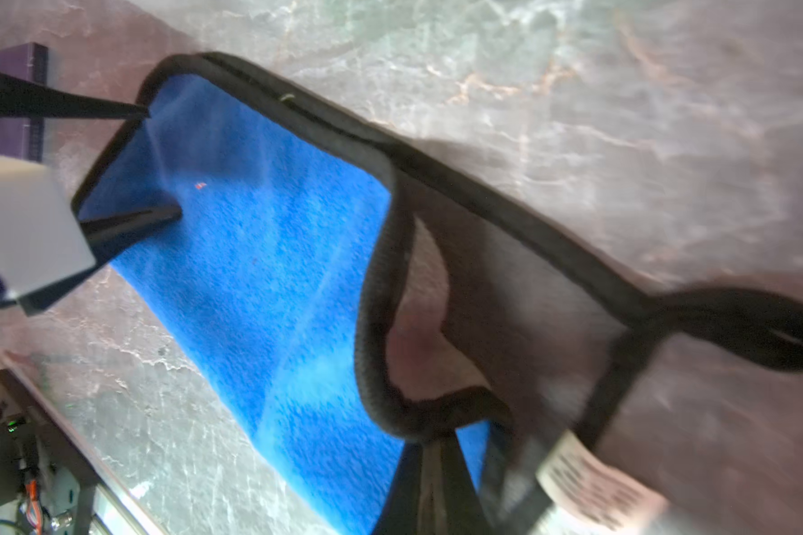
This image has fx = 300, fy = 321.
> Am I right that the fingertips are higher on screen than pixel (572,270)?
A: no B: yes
A
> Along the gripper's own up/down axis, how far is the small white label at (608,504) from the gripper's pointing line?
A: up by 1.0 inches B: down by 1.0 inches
B
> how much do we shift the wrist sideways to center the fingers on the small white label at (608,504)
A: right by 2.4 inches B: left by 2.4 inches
A
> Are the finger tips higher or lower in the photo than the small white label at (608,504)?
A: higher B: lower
A
